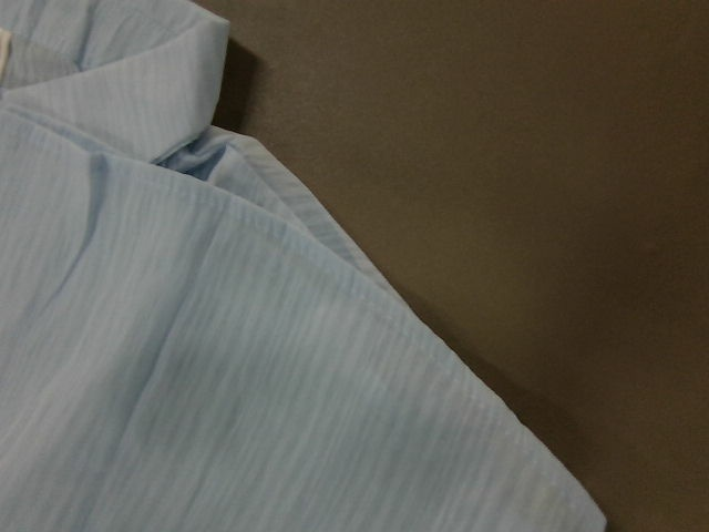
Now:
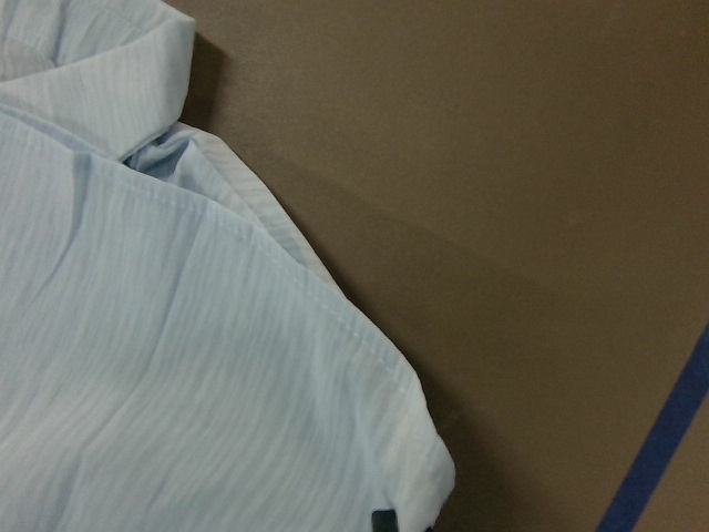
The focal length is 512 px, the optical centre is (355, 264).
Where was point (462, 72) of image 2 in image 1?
[521, 84]
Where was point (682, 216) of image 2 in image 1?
out of view
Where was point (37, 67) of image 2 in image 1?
[60, 71]
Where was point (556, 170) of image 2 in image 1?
[628, 190]
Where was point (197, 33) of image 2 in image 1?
[231, 38]
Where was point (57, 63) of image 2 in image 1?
[81, 67]
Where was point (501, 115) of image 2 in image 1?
[565, 130]
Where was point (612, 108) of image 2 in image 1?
[688, 125]
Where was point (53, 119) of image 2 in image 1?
[74, 124]
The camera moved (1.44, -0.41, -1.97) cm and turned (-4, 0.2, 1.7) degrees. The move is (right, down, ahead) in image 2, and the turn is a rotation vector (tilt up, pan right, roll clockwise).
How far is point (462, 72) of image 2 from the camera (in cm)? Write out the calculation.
Same point in image 1: (521, 84)
Lens distortion: small
Without the rotation = (521, 84) rotated by (4, -0.2, -1.7) degrees = (518, 38)
Shift in x = 518 - 462 = 56 px
Pixels from centre = 518 - 355 = 163 px
Depth = (focal length * move right - pixels from centre * move ahead) / shift = (512 * 1.44 - 163 * (-1.97)) / 56 = (737.28 - (-321.11)) / 56 = 1058.39 / 56 = 18.9 cm
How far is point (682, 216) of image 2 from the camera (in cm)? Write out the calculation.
Same point in image 1: out of view, so can't triangulate
Estimated depth ~ 17.4 cm
